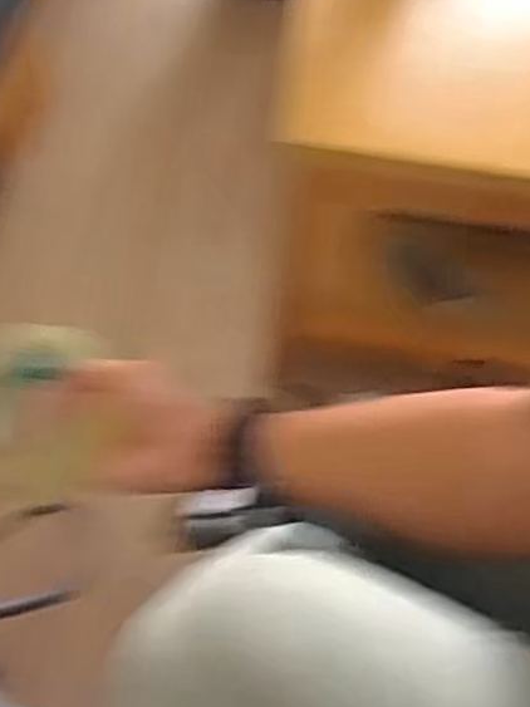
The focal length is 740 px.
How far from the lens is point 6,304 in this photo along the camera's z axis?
87.3cm

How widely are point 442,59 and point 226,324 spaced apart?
1.437 ft

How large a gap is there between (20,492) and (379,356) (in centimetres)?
43.4

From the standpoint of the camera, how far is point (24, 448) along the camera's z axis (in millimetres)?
527

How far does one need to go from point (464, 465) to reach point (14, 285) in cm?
63.2

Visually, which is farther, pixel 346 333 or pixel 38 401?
pixel 346 333

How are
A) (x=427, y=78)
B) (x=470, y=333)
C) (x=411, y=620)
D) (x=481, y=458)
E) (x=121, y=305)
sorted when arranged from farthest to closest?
(x=121, y=305)
(x=470, y=333)
(x=427, y=78)
(x=481, y=458)
(x=411, y=620)

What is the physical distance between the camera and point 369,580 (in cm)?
38.5

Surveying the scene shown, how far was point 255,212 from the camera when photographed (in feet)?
3.222

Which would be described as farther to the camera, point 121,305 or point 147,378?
point 121,305

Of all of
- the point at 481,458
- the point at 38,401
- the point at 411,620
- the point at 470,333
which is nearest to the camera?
the point at 411,620

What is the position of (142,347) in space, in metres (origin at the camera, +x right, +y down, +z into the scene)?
(-0.150, -0.013, 0.916)

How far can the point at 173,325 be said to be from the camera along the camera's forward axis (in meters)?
0.937

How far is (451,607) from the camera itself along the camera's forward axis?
1.276 feet

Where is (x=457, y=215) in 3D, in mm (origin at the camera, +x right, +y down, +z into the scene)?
(154, -113, 584)

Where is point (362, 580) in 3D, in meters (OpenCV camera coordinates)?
(0.046, 0.104, 0.380)

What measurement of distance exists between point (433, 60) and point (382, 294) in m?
0.270

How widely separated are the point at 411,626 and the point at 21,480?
286mm

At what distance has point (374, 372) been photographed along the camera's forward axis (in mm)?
831

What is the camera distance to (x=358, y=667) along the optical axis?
331mm

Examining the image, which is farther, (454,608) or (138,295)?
(138,295)

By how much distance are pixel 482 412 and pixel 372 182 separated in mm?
223

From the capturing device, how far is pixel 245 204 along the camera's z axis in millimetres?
981
